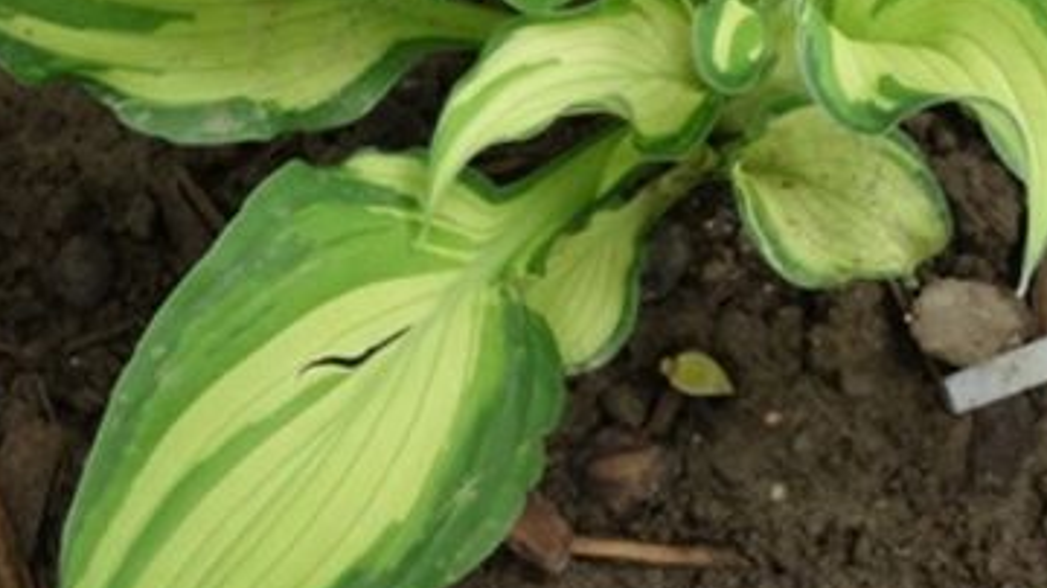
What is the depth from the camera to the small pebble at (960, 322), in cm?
62.4
